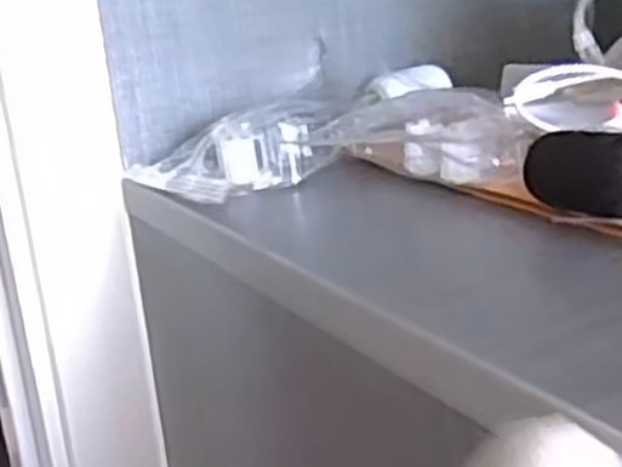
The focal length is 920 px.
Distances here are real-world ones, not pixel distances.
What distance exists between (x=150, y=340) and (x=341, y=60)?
0.198 metres

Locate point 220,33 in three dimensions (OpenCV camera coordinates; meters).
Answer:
(-0.051, -0.111, 0.505)

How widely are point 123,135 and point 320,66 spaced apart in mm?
127

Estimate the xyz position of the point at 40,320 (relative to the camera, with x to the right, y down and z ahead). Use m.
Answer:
(-0.148, 0.047, 0.499)

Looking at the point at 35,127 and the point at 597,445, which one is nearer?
the point at 597,445

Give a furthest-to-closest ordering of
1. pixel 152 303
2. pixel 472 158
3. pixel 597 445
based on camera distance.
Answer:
1. pixel 152 303
2. pixel 472 158
3. pixel 597 445

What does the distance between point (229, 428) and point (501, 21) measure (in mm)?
315

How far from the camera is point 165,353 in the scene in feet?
1.756

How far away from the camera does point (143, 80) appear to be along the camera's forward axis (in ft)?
1.592

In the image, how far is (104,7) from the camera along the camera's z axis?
467 millimetres

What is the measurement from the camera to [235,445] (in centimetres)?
56.7

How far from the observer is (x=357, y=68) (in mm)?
550

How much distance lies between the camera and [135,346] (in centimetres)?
52.7

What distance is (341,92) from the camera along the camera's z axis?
54.8 cm

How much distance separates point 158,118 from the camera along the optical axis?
0.495m

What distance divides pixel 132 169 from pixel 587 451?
12.70 inches

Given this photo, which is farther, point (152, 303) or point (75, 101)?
point (152, 303)

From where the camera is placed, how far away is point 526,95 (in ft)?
1.443

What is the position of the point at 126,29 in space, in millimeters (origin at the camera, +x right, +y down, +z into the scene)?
(-96, -106, 474)

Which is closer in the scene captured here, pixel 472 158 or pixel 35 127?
pixel 472 158

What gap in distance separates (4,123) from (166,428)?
20.6 cm

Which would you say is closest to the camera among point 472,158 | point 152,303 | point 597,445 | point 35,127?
point 597,445

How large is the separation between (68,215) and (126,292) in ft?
0.185
